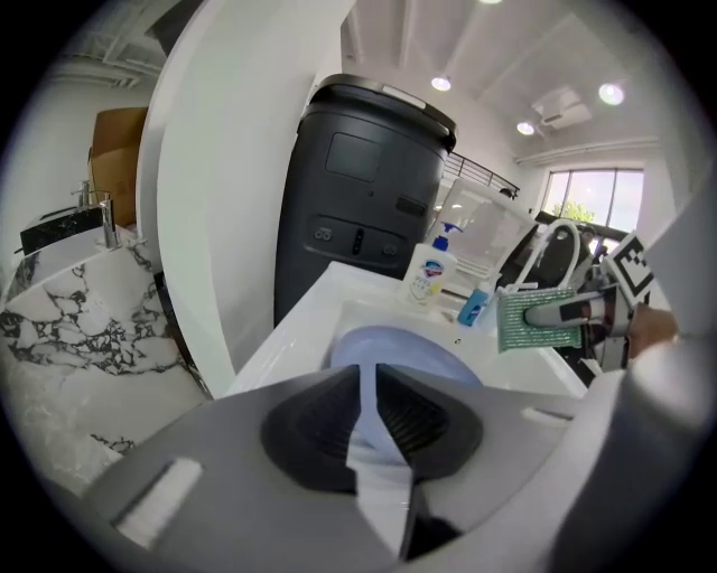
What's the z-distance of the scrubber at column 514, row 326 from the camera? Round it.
Its depth is about 18 cm.
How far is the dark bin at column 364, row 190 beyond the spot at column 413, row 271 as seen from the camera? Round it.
13 cm more distance.
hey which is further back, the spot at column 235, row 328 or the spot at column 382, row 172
Farther: the spot at column 382, row 172
